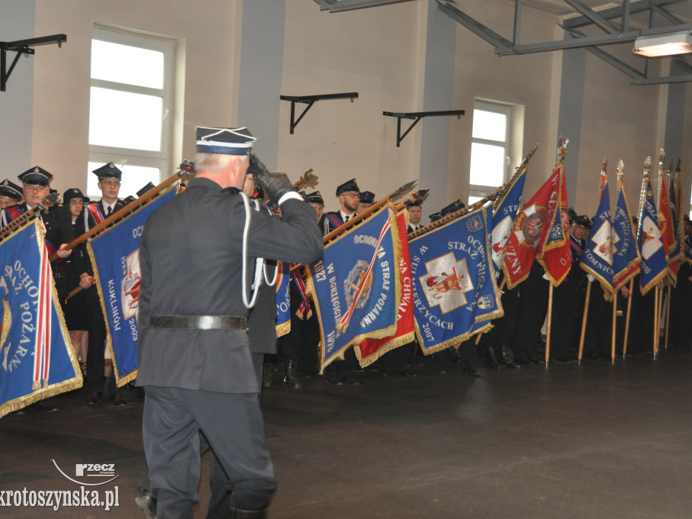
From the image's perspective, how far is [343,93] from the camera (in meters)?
8.14

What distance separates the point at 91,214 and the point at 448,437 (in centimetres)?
277

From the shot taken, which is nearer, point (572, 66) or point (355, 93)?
point (355, 93)

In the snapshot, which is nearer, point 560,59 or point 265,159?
point 265,159

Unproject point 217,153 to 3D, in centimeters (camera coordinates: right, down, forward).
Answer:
(-40, -33, 252)

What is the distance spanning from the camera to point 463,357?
7.29m

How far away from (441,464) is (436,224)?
2.92m

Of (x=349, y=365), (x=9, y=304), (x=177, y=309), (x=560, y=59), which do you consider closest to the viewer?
(x=177, y=309)

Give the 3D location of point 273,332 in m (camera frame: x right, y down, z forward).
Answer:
(-0.29, 0.29, 3.28)

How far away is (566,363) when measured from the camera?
8.32 m

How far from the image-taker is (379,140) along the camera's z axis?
903cm

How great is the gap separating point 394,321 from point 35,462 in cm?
261

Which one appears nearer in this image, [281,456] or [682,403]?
[281,456]

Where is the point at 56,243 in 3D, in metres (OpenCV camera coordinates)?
(-1.87, -0.10, 5.24)

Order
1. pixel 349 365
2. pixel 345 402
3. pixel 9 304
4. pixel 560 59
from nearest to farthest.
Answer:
pixel 9 304 → pixel 345 402 → pixel 349 365 → pixel 560 59

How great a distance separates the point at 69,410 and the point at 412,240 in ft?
9.86

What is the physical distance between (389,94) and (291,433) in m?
5.24

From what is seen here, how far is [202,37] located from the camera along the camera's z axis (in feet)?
25.1

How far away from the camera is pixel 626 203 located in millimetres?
8665

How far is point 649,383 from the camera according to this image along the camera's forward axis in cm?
723

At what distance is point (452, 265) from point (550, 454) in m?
2.50

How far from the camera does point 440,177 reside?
9.49 m

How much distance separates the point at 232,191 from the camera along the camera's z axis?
8.26 ft
